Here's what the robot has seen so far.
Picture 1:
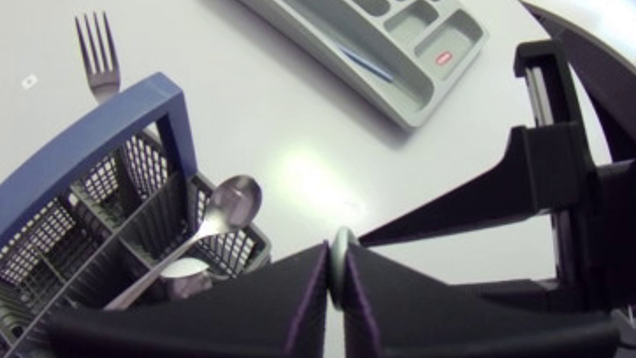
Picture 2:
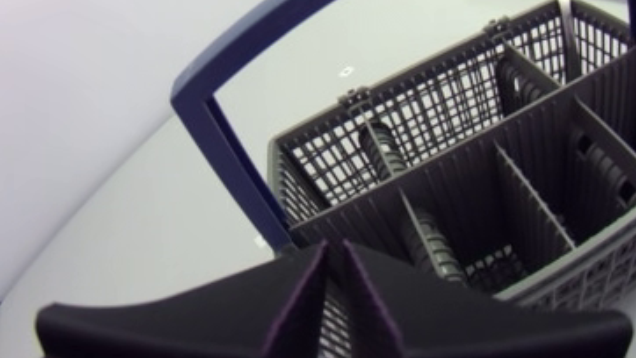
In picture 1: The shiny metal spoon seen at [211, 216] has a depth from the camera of 22.5 cm.
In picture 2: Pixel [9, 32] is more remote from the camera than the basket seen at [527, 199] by 27.4 cm.
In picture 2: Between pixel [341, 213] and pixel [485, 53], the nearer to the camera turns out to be pixel [341, 213].
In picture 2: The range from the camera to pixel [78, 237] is 54.0 cm.
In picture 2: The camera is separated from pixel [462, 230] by 21.2 cm.
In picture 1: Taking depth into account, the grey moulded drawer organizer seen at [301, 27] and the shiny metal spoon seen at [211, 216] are 28.1 cm apart.
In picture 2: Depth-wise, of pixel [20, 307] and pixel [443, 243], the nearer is pixel [443, 243].
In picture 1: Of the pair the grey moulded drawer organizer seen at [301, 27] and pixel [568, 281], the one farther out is the grey moulded drawer organizer seen at [301, 27].
